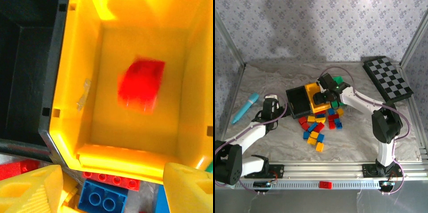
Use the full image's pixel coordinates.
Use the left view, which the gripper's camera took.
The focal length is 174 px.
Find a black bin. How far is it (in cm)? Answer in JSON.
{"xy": [17, 66], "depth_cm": 23.7}
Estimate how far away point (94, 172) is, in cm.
18.8
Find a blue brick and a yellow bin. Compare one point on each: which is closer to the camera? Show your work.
Blue brick: pixel (101, 199), depth: about 18.3 cm
Yellow bin: pixel (73, 66), depth: about 14.3 cm
Depths: 14.3 < 18.3
Answer: yellow bin
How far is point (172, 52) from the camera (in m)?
0.198
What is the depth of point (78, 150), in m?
0.169
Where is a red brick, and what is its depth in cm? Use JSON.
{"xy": [140, 85], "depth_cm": 17.3}
